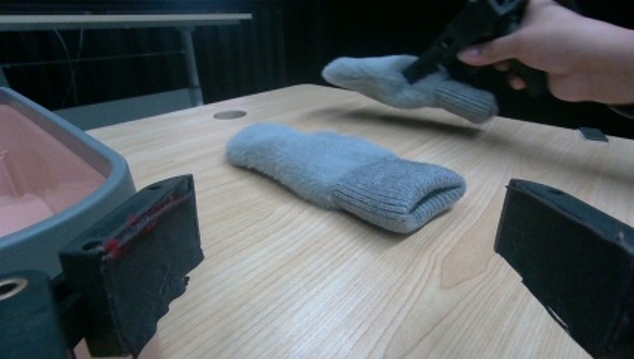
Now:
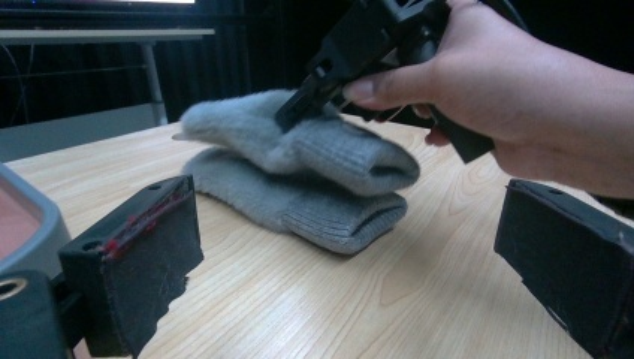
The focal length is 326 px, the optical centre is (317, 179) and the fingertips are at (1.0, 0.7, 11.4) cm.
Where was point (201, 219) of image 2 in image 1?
[247, 193]
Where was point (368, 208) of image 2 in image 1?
[426, 185]
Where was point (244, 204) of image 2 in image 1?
[291, 179]
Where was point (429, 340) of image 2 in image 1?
[499, 326]
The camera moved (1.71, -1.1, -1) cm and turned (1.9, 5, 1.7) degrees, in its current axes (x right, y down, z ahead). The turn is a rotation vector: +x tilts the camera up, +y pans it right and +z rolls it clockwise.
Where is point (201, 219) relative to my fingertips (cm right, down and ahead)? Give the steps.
In image 1: (247, 193)
Lens distortion: small
With the camera's turn undone = (247, 193) rotated by (-1.9, -5, -1.7) degrees = (217, 207)
Parallax in x = 217 - 201 = 16 px
Pixels from centre = 217 - 317 = -100 px
Depth = (focal length × move right - pixels from centre × move ahead) / parallax = (326 × 1.71 - (-100) × (-1)) / 16 = (557.46 - 100) / 16 = 457.46 / 16 = 28.6 cm
Right of the camera = (x - centre x) × depth / focal length = (201 - 317) × 28.6 / 326 = -10.2 cm
Down from the camera = (y - centre y) × depth / focal length = (219 - 179) × 28.6 / 326 = 3.5 cm
Offset = (right, down, depth) - fingertips = (-10.2, 3.5, 28.6) - (1.0, 0.7, 11.4) = (-11.2, 2.8, 17.2) cm
Would closing now pinch that exact spot? no
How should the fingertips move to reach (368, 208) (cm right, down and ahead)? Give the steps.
In image 1: (426, 185)
Lens distortion: small
With the camera's turn undone = (426, 185) rotated by (-1.9, -5, -1.7) degrees = (396, 193)
Parallax in x = 396 - 368 = 28 px
Pixels from centre = 396 - 317 = 79 px
Depth = (focal length × move right - pixels from centre × move ahead) / parallax = (326 × 1.71 - 79 × (-1)) / 28 = (557.46 - (-79)) / 28 = 636.46 / 28 = 22.7 cm
Right of the camera = (x - centre x) × depth / focal length = (368 - 317) × 22.7 / 326 = 3.6 cm
Down from the camera = (y - centre y) × depth / focal length = (208 - 179) × 22.7 / 326 = 2.0 cm
Offset = (right, down, depth) - fingertips = (3.6, 2.0, 22.7) - (1.0, 0.7, 11.4) = (2.6, 1.3, 11.3) cm
Would closing now pinch that exact spot? no
